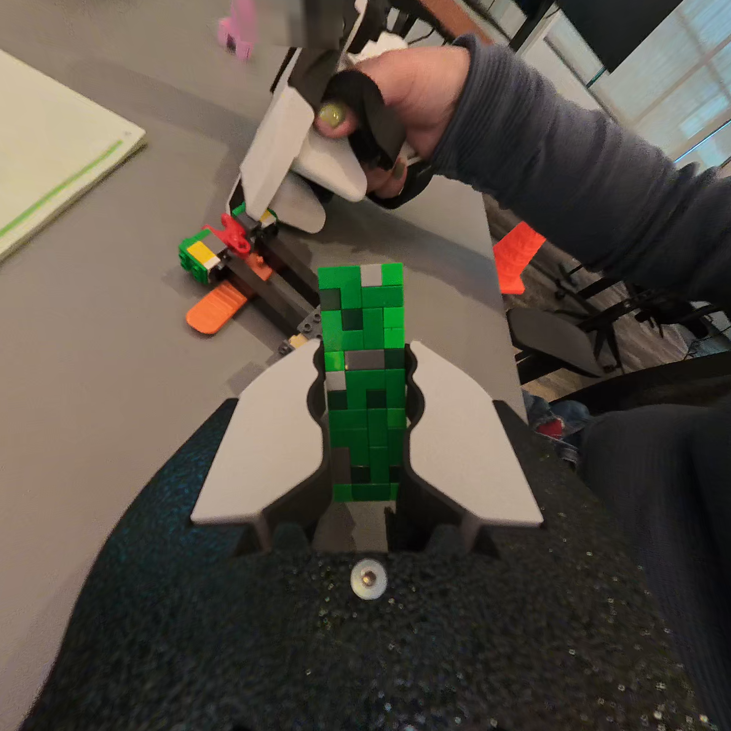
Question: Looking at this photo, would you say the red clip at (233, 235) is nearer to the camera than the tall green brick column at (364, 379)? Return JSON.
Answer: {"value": false}

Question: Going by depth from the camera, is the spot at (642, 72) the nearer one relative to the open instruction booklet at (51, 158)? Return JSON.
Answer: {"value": false}

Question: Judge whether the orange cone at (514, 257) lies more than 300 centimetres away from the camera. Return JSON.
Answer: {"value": false}

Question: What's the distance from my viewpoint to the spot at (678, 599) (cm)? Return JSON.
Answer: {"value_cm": 18.8}

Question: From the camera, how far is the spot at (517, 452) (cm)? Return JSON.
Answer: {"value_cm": 7.7}

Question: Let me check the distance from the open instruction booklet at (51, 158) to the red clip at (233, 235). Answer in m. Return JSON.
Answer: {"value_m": 0.092}

